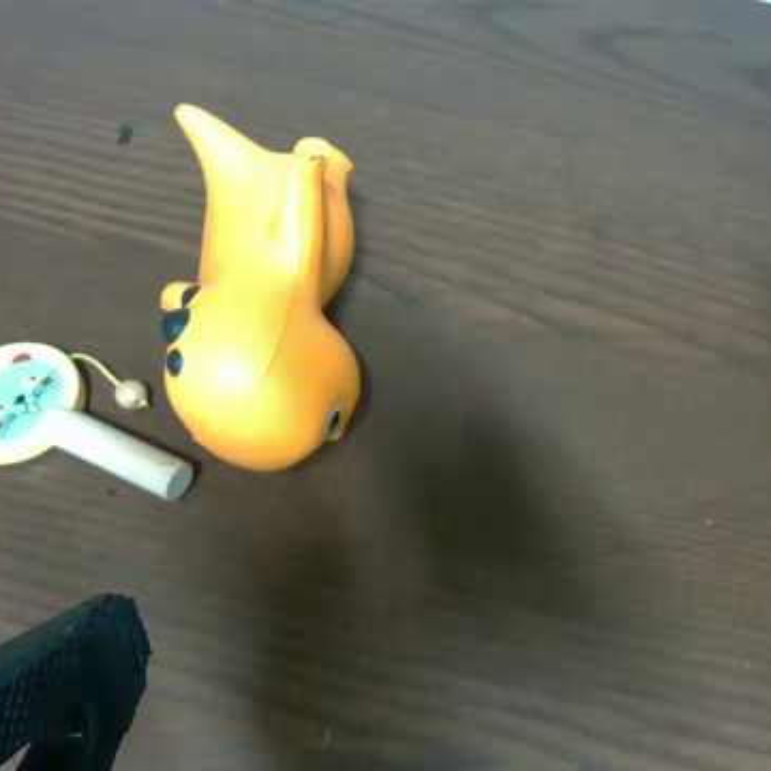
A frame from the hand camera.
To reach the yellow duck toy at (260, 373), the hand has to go left.
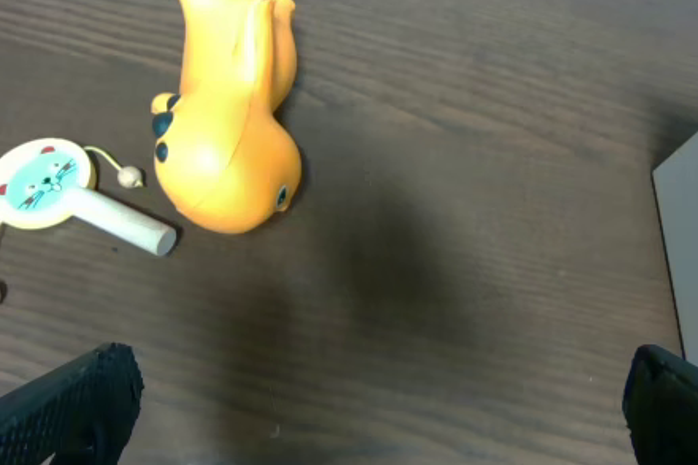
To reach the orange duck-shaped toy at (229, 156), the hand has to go left.
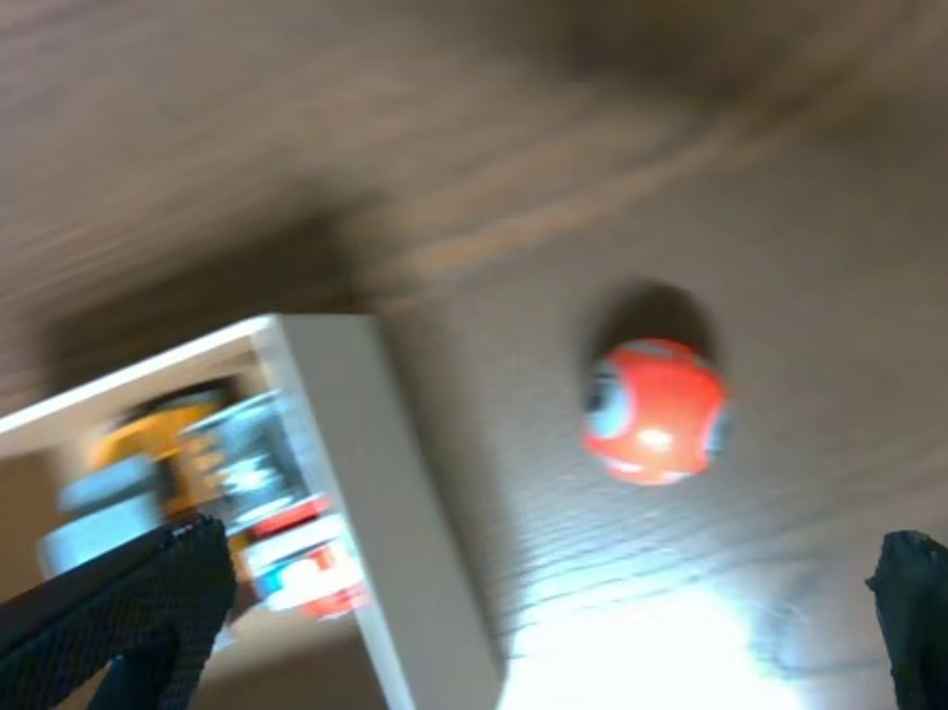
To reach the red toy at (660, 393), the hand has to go right.
